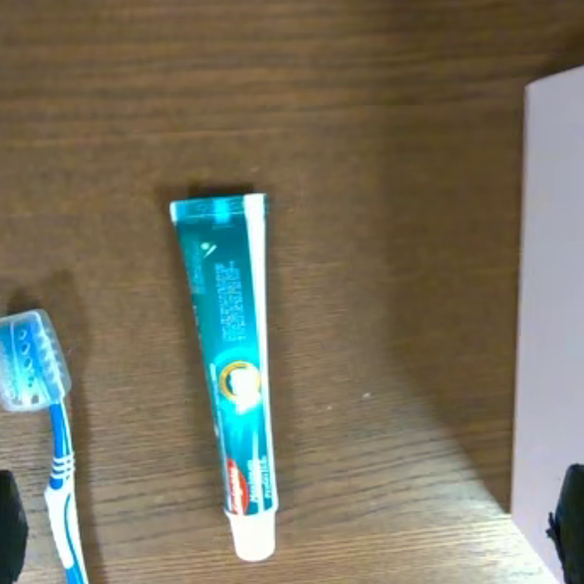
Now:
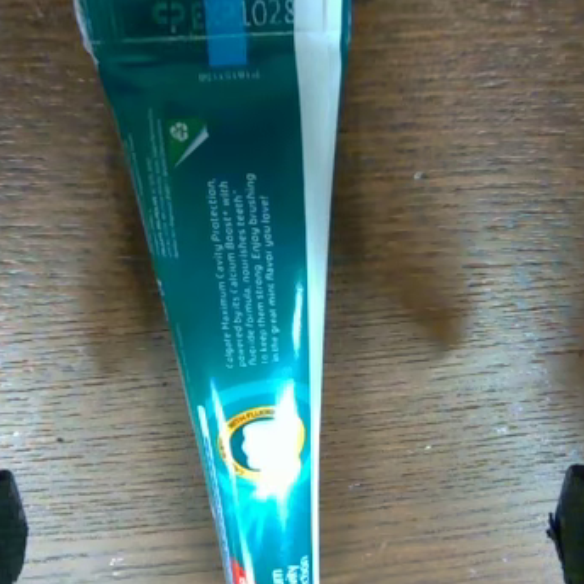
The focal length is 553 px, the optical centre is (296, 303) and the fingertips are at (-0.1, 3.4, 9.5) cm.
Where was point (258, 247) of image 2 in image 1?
[235, 288]
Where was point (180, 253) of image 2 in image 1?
[204, 291]
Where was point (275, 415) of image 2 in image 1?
[246, 366]
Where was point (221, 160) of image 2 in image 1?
[220, 256]
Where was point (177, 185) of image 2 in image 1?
[203, 265]
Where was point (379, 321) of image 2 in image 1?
[294, 332]
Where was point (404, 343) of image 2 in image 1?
[307, 344]
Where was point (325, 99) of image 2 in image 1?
[258, 234]
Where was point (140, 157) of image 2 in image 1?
[189, 255]
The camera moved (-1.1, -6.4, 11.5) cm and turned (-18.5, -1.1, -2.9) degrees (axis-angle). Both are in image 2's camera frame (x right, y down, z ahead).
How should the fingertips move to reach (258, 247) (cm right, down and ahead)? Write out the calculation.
Match in image 1: (235, 288)
Lens distortion: small
Without the rotation = (235, 288) rotated by (18.5, 1.1, 2.9) degrees = (248, 98)
Disparity in y = 98 - 247 = -149 px
Pixels from centre = 98 - 303 = -205 px
Depth = (focal length * move down - pixels from centre * move ahead) / disparity = (553 * (-6.4) - (-205) * 11.5) / (-149) = (-3539.2 - (-2357.5)) / (-149) = -1181.7 / (-149) = 7.9 cm
Right of the camera = (x - centre x) * depth / focal length = (258 - 296) * 7.9 / 553 = -0.5 cm
Down from the camera = (y - centre y) * depth / focal length = (247 - 303) * 7.9 / 553 = -0.8 cm
From the fingertips = (right, down, depth) - fingertips = (-0.5, -0.8, 7.9) - (-0.1, 3.4, 9.5) = (-0.4, -4.2, -1.6) cm
Between the fingers? no
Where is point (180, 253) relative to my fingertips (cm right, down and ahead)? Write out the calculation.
Match in image 1: (204, 291)
Lens distortion: small
Without the rotation = (204, 291) rotated by (18.5, 1.1, 2.9) degrees = (215, 100)
Disparity in y = 100 - 253 = -153 px
Pixels from centre = 100 - 303 = -203 px
Depth = (focal length * move down - pixels from centre * move ahead) / disparity = (553 * (-6.4) - (-203) * 11.5) / (-153) = (-3539.2 - (-2334.5)) / (-153) = -1204.7 / (-153) = 7.9 cm
Right of the camera = (x - centre x) * depth / focal length = (180 - 296) * 7.9 / 553 = -1.7 cm
Down from the camera = (y - centre y) * depth / focal length = (253 - 303) * 7.9 / 553 = -0.7 cm
From the fingertips = (right, down, depth) - fingertips = (-1.7, -0.7, 7.9) - (-0.1, 3.4, 9.5) = (-1.6, -4.1, -1.6) cm
Between the fingers? no
